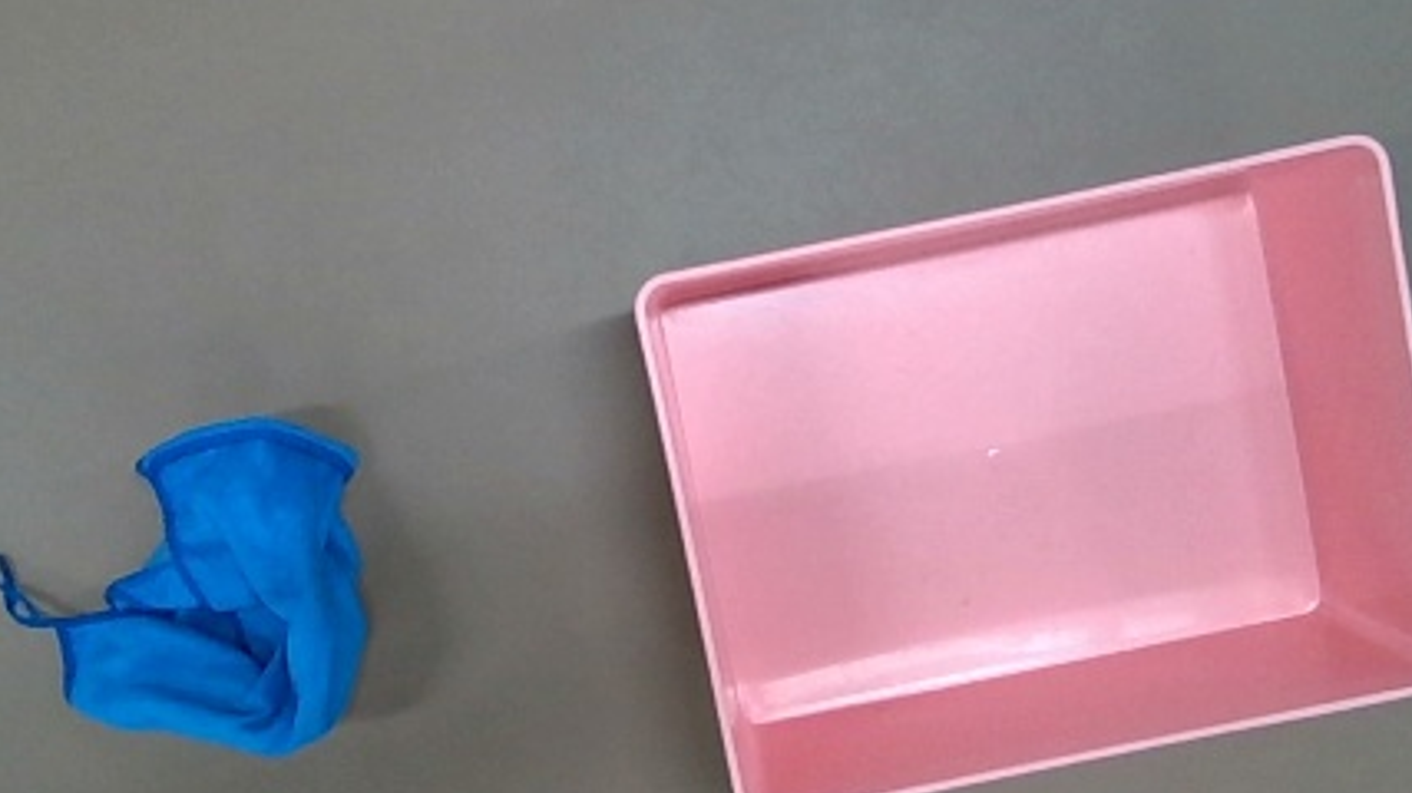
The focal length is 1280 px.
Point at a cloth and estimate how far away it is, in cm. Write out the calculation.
Location: (229, 642)
Opposite edges: (70, 700), (345, 523)
Size in the image = √((345 - 70)² + (700 - 523)²) = 327 px
Actual size ≈ 16.4 cm
Distance = focal length × actual size / size in the image = 1280 × 16.4 / 327 = 64.2 cm
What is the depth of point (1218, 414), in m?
0.634
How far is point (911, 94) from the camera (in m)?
0.626
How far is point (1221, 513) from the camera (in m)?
0.639
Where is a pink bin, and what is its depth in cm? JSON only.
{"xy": [1053, 484], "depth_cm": 63.6}
